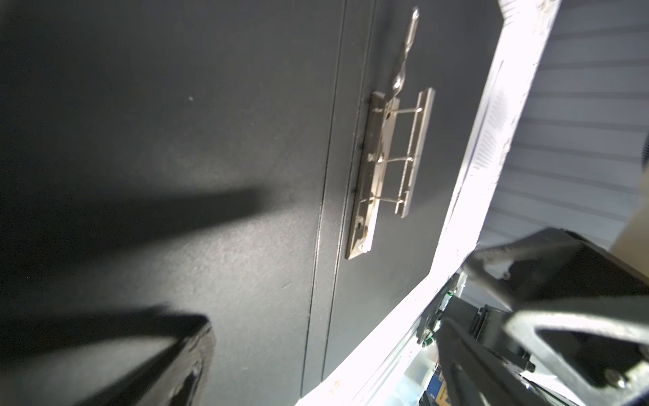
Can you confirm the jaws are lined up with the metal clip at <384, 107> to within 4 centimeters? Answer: no
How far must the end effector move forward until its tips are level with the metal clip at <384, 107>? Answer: approximately 8 centimeters
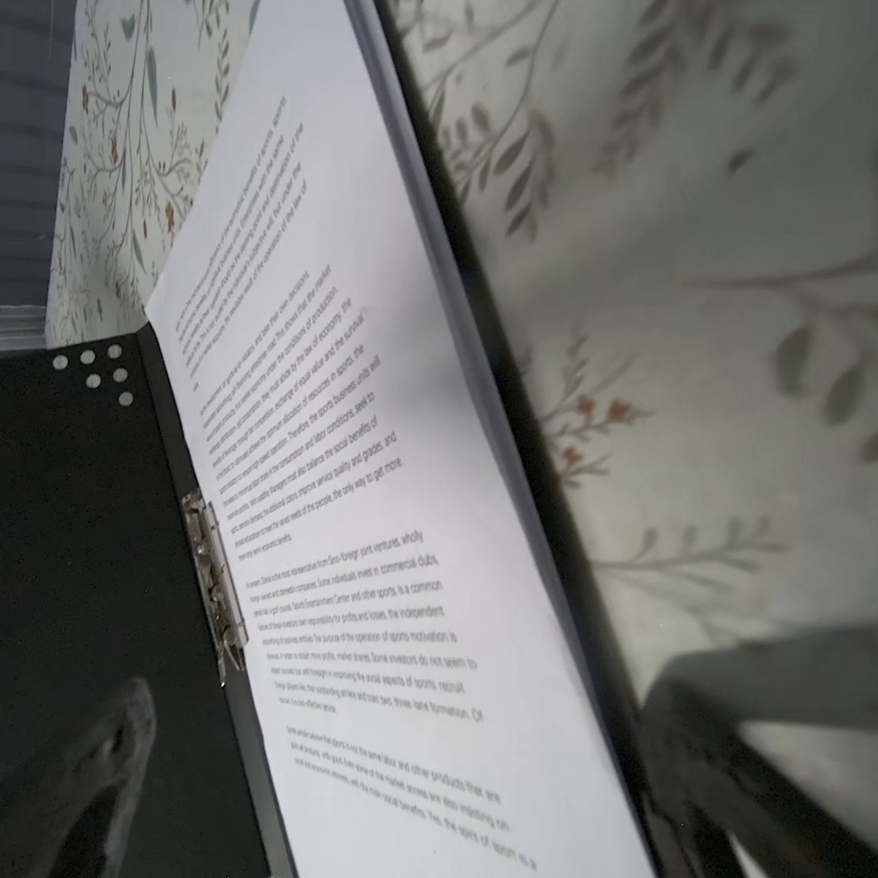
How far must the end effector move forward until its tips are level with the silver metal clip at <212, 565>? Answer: approximately 15 centimeters
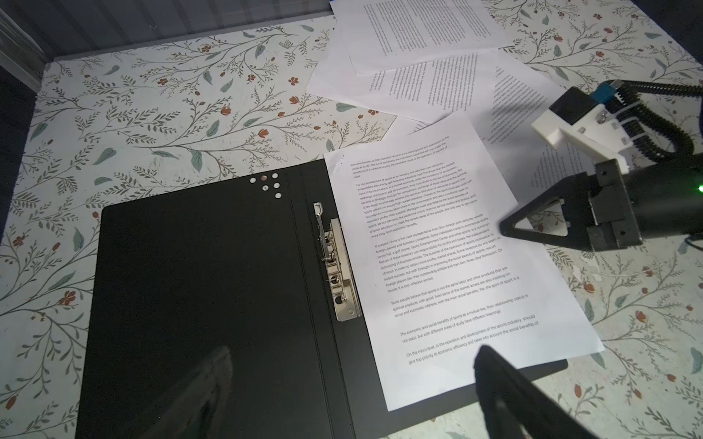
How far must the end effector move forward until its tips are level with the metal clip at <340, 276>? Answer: approximately 17 centimeters
